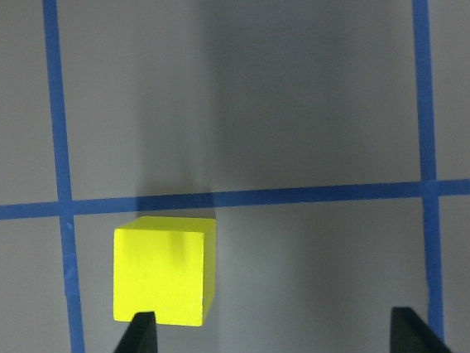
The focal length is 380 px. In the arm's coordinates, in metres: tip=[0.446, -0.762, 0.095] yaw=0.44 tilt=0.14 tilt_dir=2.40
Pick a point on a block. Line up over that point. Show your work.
Block: pixel (165, 255)
Where the gripper would land: (269, 270)
Gap right in the image ≈ -0.055 m
Gap up in the image ≈ 0.019 m
Image right, in the arm's axes = (cos(yaw), sin(yaw)) = (cos(0.44), sin(0.44)) = (0.905, 0.426)
Image up, in the arm's axes = (-sin(yaw), cos(yaw)) = (-0.426, 0.905)
Move = gap right × image right + gap up × image up = -0.055 × (0.905, 0.426) + 0.019 × (-0.426, 0.905) = (-0.058, -0.006) m
Target = tip + move = (0.446, -0.762) + (-0.058, -0.006) = (0.388, -0.768) m
Length of the move = √((-0.058)² + (-0.006)²) = 0.058 m
Already lined up (within 0.02 m)? 0.058 ≥ 0.02, so no
